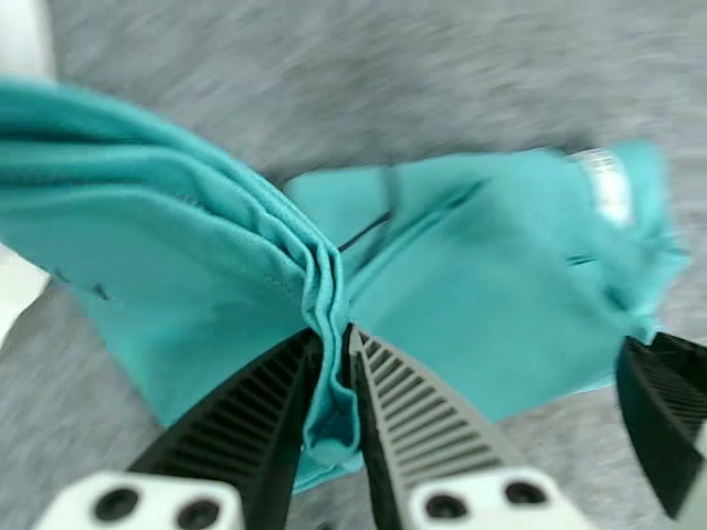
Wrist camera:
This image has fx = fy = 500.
(1) Tell me the distance between the point at x=126, y=372 and the soft teal fabric shirt near x=486, y=276.
Solution: about 14.5 centimetres
(2) In this picture, how far from the camera is the soft teal fabric shirt near x=486, y=276?
Solution: about 19.2 centimetres
(3) the point at x=414, y=108 further than 10 centimetres from cam
Return a boolean.
Solution: true
